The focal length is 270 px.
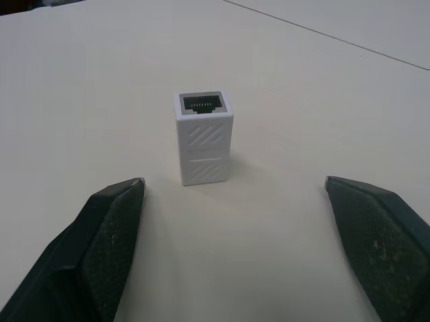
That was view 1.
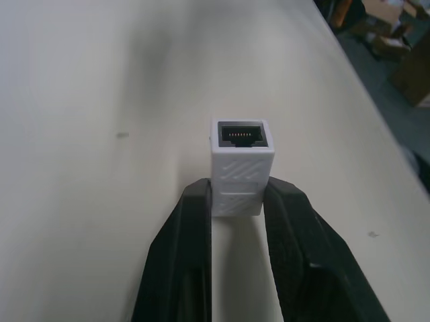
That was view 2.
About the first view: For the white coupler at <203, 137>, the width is 19 millimetres.
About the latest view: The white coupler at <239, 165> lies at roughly 85 millimetres from the camera.
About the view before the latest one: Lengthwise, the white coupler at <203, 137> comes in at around 36 millimetres.
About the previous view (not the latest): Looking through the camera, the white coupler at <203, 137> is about 93 millimetres away.
